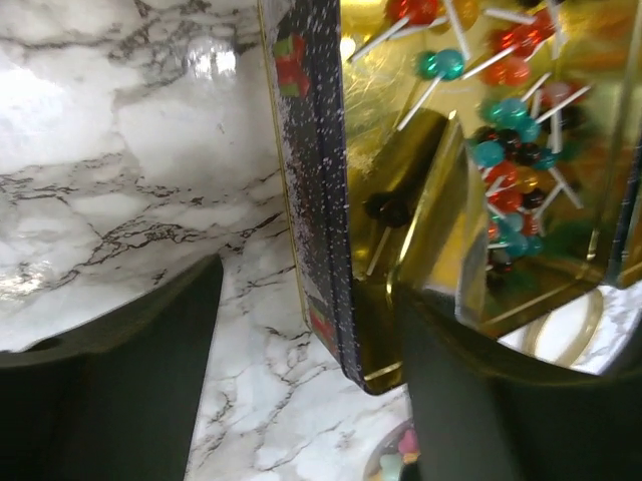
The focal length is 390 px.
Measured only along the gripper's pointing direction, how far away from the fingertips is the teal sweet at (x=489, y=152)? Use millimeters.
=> 88 millimeters or so.
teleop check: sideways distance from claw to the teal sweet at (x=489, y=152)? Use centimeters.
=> From here, 9.3 centimeters right.
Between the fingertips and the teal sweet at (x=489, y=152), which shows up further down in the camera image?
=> In the camera image, the fingertips appear further down.
